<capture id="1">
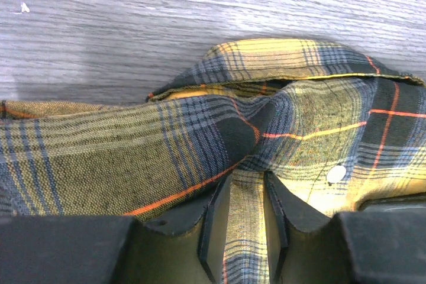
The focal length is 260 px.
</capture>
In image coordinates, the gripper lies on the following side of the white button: left.
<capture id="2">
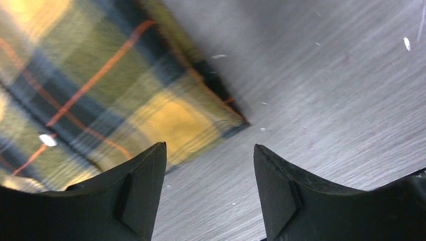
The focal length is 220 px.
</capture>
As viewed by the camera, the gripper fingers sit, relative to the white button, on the right.
